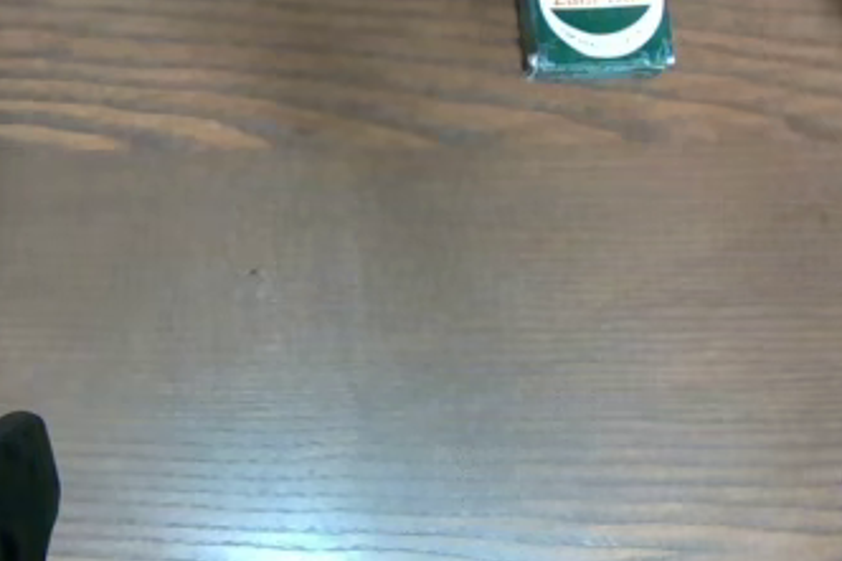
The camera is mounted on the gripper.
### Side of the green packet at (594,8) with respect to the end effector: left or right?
Right.

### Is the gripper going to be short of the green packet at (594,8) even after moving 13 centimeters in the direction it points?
Yes.

